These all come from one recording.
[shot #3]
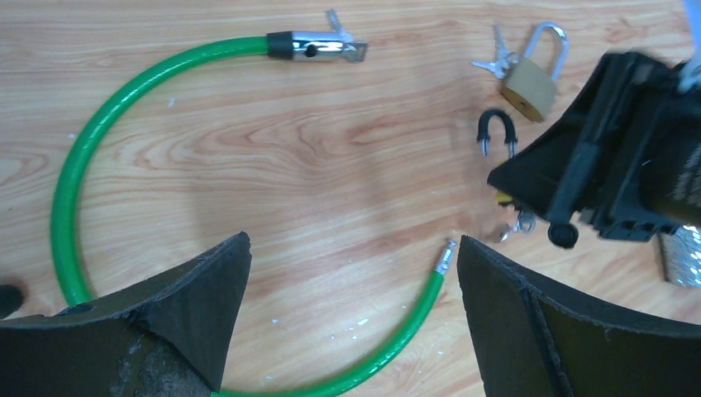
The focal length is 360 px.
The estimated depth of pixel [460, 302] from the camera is 12.6 in.
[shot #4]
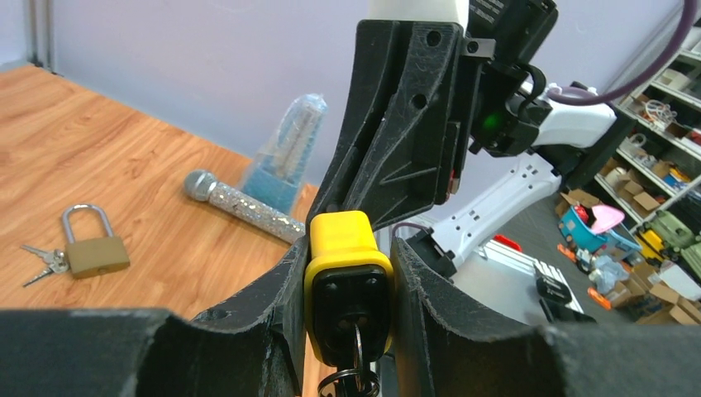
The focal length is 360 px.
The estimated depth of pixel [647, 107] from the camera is 153.7 in.
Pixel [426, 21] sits 7.0 in from the camera.
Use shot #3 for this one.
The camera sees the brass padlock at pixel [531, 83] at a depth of 14.1 in.
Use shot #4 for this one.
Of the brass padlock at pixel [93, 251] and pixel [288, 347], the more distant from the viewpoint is the brass padlock at pixel [93, 251].
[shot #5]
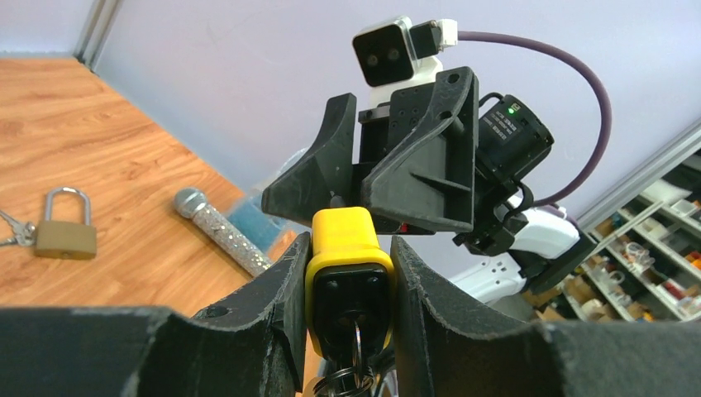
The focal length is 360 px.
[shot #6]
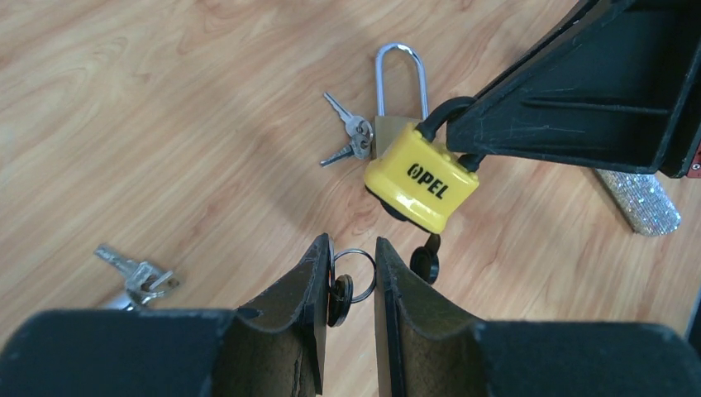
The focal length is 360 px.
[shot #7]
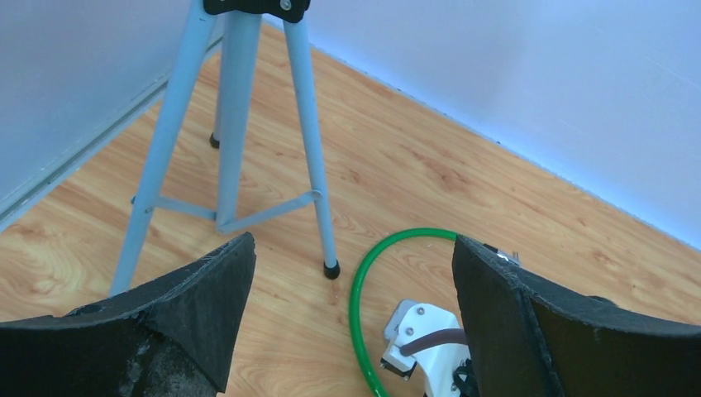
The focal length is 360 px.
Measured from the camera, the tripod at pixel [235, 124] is 10.5 in away.
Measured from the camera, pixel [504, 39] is 22.9 in away.
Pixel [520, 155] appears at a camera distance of 27.6 in.
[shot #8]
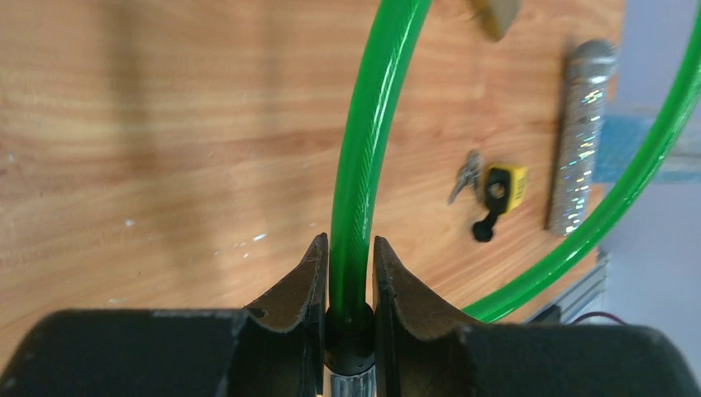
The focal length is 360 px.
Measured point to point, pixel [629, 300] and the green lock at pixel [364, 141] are 30.1 in apart.
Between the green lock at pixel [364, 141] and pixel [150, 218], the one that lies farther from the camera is pixel [150, 218].
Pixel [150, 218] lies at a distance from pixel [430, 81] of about 8.8 in.
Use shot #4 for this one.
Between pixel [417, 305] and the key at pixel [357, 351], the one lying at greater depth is the key at pixel [357, 351].
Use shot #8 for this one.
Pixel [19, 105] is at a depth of 5.7 in.
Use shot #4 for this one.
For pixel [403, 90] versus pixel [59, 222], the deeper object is pixel [59, 222].
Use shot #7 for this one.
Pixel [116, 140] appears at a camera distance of 17.0 in.
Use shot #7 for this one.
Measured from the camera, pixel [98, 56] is 16.3 in away.
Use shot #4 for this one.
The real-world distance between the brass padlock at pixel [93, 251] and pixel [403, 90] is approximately 17.1 in.
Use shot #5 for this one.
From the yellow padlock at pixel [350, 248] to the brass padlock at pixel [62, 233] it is 18.4 in.
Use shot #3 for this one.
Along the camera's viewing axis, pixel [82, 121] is 9.2 in out.
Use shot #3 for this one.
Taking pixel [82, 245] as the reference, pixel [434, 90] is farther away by 4.3 in.
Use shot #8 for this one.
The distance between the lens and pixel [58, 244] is 6.3 in.
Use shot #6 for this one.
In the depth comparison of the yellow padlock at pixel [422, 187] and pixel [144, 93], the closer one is the yellow padlock at pixel [422, 187].
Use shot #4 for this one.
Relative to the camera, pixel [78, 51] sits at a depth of 27.4 in.
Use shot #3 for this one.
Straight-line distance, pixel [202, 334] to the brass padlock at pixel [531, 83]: 14.7 in.
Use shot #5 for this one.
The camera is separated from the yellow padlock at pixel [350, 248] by 4.5 in.
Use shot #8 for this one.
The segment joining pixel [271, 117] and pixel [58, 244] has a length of 4.8 in.
